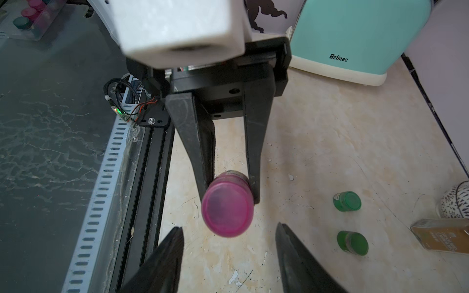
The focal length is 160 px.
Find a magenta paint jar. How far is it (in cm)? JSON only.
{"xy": [228, 199], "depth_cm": 10.2}
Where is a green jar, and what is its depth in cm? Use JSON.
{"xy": [347, 203], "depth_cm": 31.0}
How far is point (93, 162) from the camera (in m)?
0.330
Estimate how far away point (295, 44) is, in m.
0.429
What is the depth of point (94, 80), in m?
0.407
